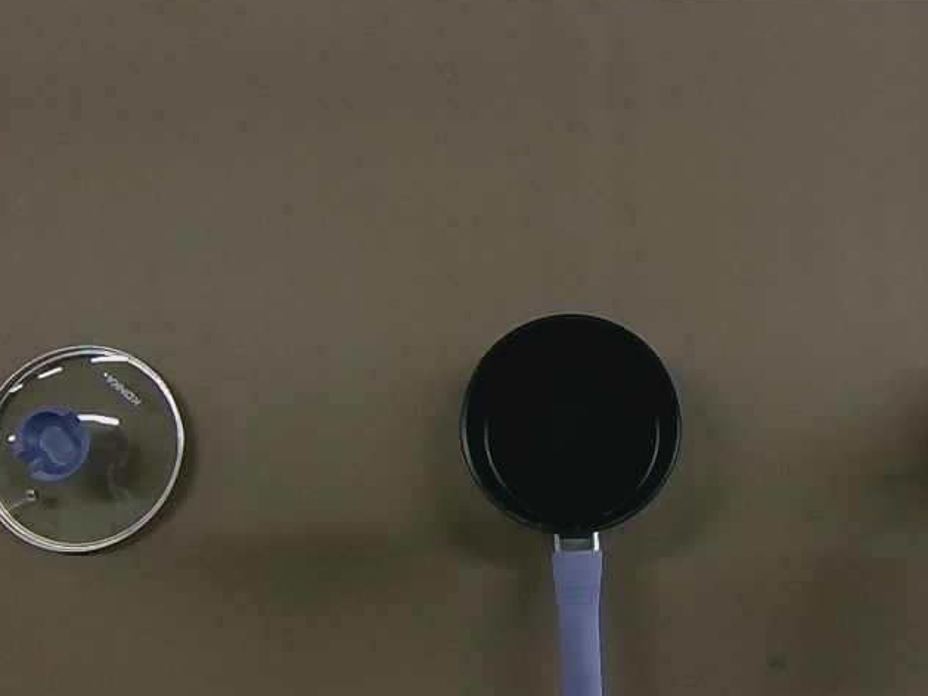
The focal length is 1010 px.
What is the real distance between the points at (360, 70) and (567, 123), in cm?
19.5
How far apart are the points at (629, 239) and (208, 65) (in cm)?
41.6
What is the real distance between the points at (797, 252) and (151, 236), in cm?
57.0
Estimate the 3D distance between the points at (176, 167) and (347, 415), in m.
0.270
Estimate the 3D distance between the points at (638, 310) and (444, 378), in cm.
17.9
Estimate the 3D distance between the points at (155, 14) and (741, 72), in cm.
53.8
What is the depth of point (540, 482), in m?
0.863
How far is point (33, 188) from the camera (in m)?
0.896
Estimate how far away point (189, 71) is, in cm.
92.1
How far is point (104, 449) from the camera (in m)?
0.847
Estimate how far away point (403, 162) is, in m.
0.904
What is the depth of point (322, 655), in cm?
84.9
